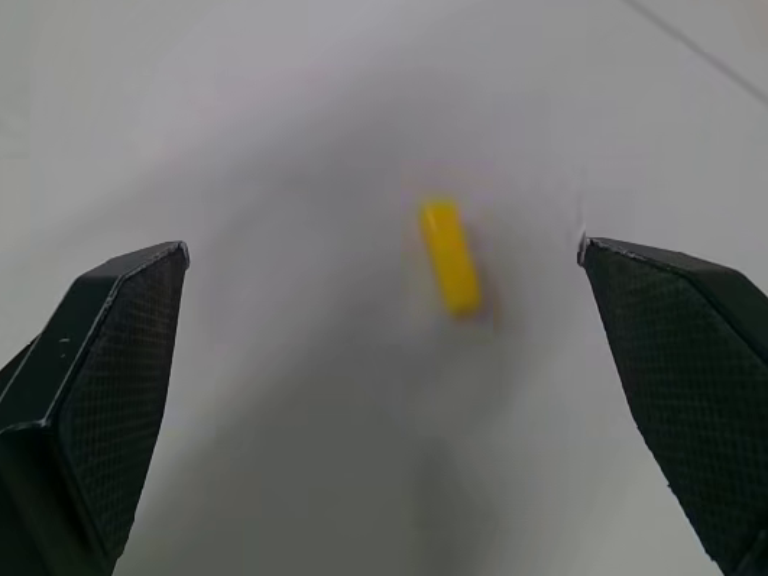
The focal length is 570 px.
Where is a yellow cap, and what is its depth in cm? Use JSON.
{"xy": [441, 227], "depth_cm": 18.0}
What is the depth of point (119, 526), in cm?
7.0
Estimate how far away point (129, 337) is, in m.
0.075
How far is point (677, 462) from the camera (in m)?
0.075
